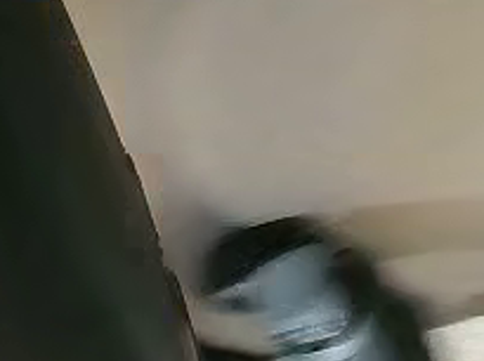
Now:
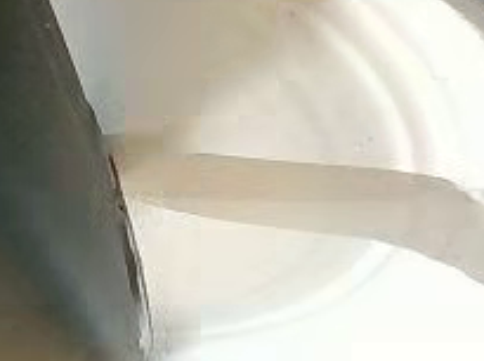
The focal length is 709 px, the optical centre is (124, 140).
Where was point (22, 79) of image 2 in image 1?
on the gripper
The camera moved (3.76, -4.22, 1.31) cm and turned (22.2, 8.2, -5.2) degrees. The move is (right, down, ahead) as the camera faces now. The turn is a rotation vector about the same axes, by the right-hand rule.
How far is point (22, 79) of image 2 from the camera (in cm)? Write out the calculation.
Match in image 1: it moves with the camera, so can't triangulate
Estimated depth ~ 6.7 cm
